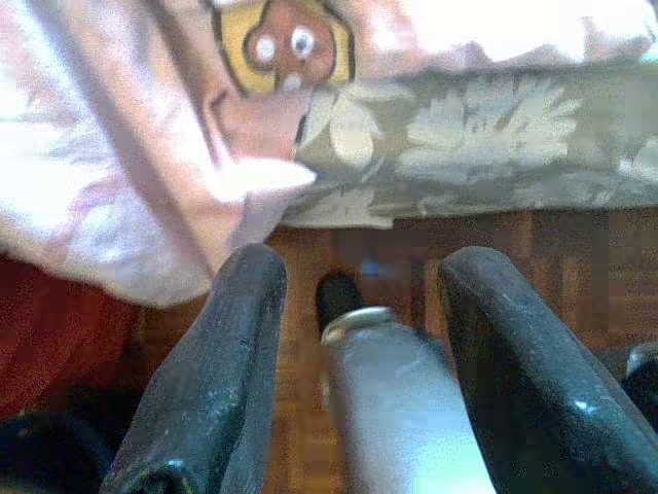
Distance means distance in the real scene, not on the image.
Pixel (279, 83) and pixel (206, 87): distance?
36 millimeters.
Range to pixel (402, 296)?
705 millimeters.
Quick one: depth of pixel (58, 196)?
187 millimeters.
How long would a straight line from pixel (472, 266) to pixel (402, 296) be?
628 millimeters.
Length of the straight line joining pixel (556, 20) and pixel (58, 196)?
255 millimeters.
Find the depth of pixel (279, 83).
208 millimeters.
